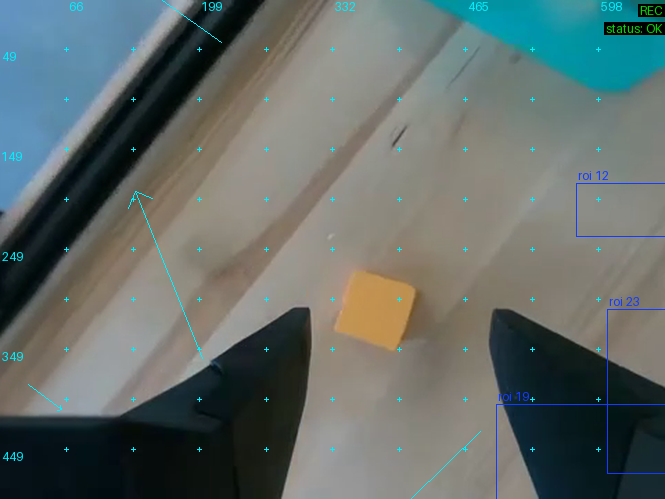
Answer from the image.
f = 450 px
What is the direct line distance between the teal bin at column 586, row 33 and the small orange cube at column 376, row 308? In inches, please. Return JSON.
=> {"value_in": 5.8}
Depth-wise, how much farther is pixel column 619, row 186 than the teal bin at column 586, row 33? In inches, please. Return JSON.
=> {"value_in": 1.1}
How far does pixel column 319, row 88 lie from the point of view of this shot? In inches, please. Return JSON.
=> {"value_in": 9.6}
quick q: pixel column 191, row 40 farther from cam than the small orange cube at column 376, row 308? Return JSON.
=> {"value": true}
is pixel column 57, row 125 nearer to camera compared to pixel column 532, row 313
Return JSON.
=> {"value": false}
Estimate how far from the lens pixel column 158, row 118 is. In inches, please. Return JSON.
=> {"value_in": 9.9}
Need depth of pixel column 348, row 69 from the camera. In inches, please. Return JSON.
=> {"value_in": 9.5}
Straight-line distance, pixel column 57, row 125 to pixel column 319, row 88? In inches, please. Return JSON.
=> {"value_in": 50.5}
